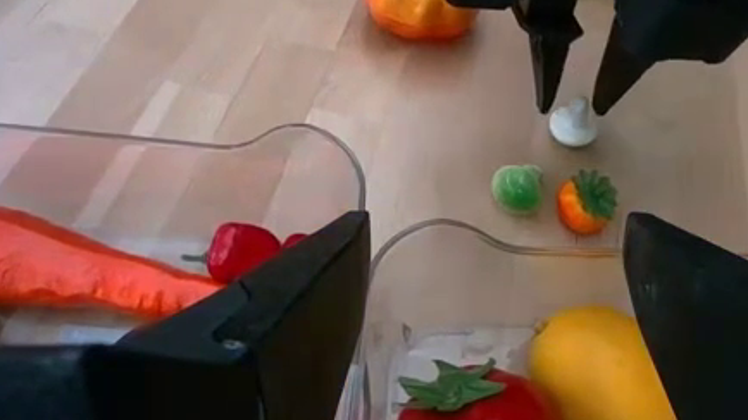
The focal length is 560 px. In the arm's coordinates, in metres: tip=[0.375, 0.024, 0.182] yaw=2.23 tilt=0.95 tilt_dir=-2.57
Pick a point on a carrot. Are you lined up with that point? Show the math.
Carrot: at (9, 259)
Where the gripper would land if lowered vertically: (443, 374)
Gap right in the picture: about -0.190 m
Gap up in the picture: about 0.047 m
Picture right, in the arm's axes = (cos(yaw), sin(yaw)) = (cos(2.23), sin(2.23)) = (-0.612, 0.790)
Picture up, in the arm's axes = (-sin(yaw), cos(yaw)) = (-0.790, -0.612)
Move = gap right * picture right + gap up * picture up = -0.190 * (-0.612, 0.790) + 0.047 * (-0.790, -0.612) = (0.079, -0.179) m
Target = tip + move = (0.375, 0.024) + (0.079, -0.179) = (0.454, -0.155) m
Distance to move = sqrt(0.079^2 + (-0.179)^2) = 0.196 m
Lined up (within 0.02 m)? 0.196 >= 0.02, so no
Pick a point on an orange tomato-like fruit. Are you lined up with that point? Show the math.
Orange tomato-like fruit: at (411, 11)
Where the gripper would land if lowered vertically: (443, 374)
Gap right in the picture: about -0.019 m
Gap up in the picture: about 0.219 m
Picture right, in the arm's axes = (cos(yaw), sin(yaw)) = (cos(2.23), sin(2.23)) = (-0.612, 0.790)
Picture up, in the arm's axes = (-sin(yaw), cos(yaw)) = (-0.790, -0.612)
Move = gap right * picture right + gap up * picture up = -0.019 * (-0.612, 0.790) + 0.219 * (-0.790, -0.612) = (-0.161, -0.149) m
Target = tip + move = (0.375, 0.024) + (-0.161, -0.149) = (0.214, -0.125) m
Distance to move = sqrt((-0.161)^2 + (-0.149)^2) = 0.219 m
Lined up (within 0.02 m)? 0.219 >= 0.02, so no
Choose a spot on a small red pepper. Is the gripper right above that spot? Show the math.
Small red pepper: at (247, 245)
Where the gripper would land if lowered vertically: (443, 374)
Gap right in the picture: about -0.092 m
Gap up in the picture: about 0.062 m
Picture right, in the arm's axes = (cos(yaw), sin(yaw)) = (cos(2.23), sin(2.23)) = (-0.612, 0.790)
Picture up, in the arm's axes = (-sin(yaw), cos(yaw)) = (-0.790, -0.612)
Move = gap right * picture right + gap up * picture up = -0.092 * (-0.612, 0.790) + 0.062 * (-0.790, -0.612) = (0.007, -0.111) m
Target = tip + move = (0.375, 0.024) + (0.007, -0.111) = (0.382, -0.087) m
Distance to move = sqrt(0.007^2 + (-0.111)^2) = 0.111 m
Lined up (within 0.02 m)? 0.111 >= 0.02, so no
